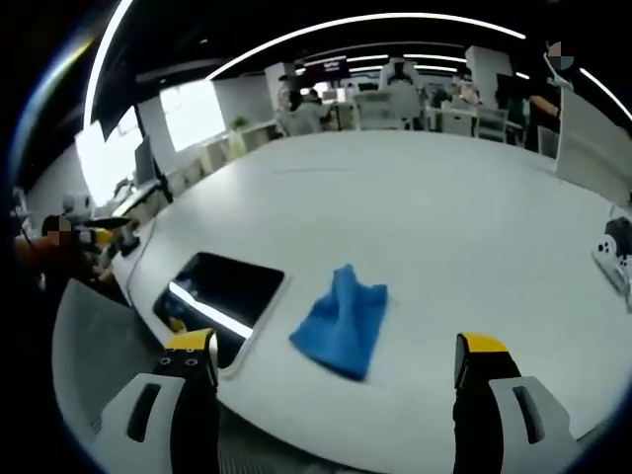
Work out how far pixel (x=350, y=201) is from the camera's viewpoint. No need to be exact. ~16 in
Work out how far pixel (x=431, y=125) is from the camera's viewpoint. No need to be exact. ~90 in
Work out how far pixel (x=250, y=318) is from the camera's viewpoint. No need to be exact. ~9 in
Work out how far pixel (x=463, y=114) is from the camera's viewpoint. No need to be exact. ~81 in
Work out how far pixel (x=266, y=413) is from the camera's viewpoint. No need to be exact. ~6 in
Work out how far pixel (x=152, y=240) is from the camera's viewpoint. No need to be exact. ~19 in
